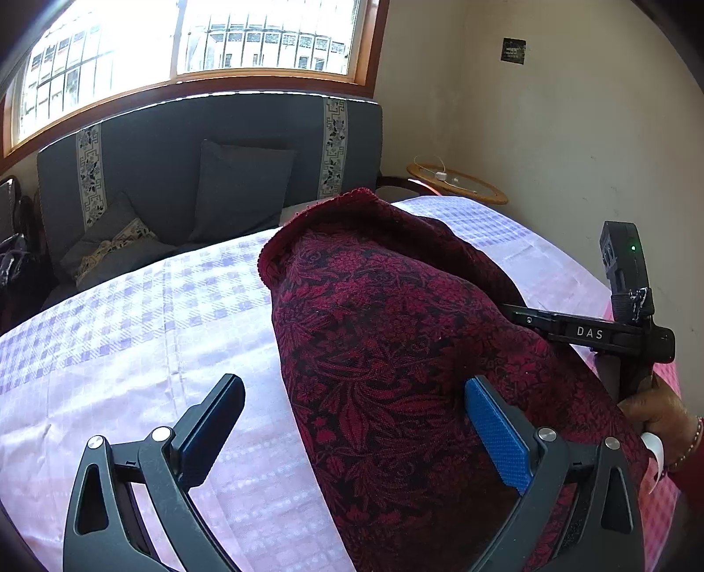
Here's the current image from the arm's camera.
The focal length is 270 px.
From the camera's point of view, is the spot at (532,375) more than 9 in away?
[A] No [B] Yes
Answer:
[A]
From the camera's point of view, is the spot at (237,332) more than 20 in away?
[A] No [B] Yes
Answer:
[A]
From the camera's point of view, is the spot at (334,501) more than 2 in away?
[A] Yes [B] No
Answer:
[A]
From the camera's point of view, is the spot at (555,305) more than 20 in away?
[A] No [B] Yes
Answer:
[A]
